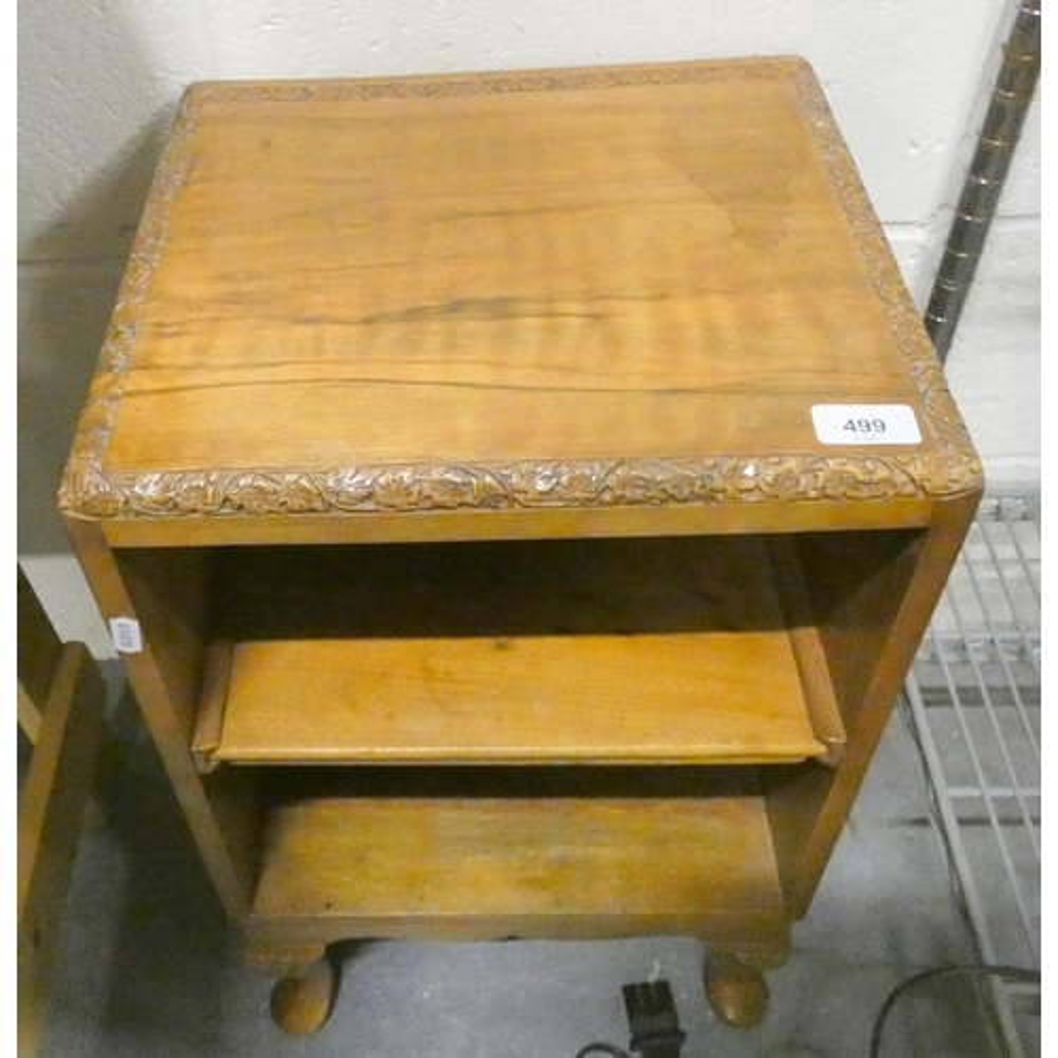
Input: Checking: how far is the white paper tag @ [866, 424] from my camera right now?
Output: 803 mm
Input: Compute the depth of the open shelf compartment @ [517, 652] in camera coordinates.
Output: 984 mm
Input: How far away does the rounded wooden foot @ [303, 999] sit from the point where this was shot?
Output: 1204 mm
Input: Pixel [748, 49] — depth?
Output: 1046 mm
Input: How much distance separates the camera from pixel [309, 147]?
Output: 963 mm
